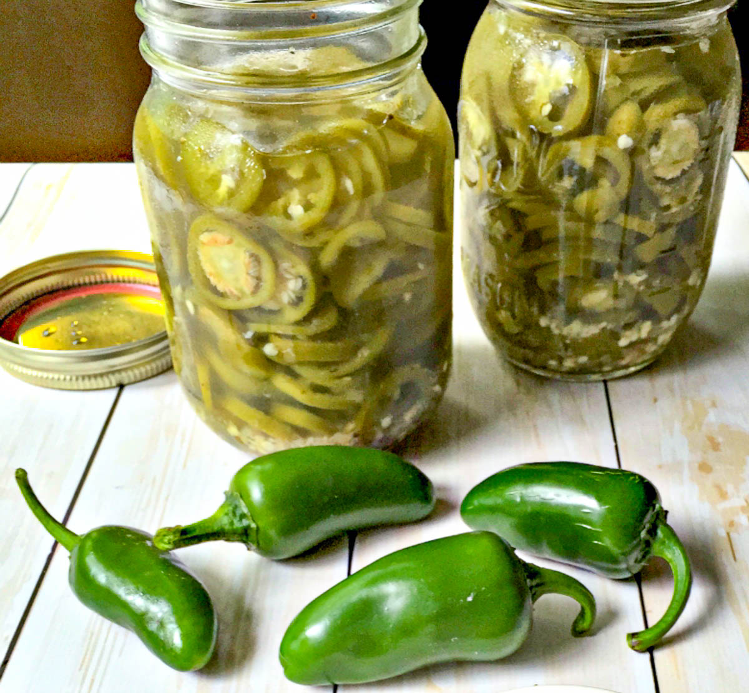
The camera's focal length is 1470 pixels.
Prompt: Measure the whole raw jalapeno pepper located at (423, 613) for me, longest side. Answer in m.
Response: 0.077

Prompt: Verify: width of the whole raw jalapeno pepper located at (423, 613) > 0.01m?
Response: yes

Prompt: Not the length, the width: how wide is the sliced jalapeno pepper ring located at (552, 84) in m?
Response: 0.023

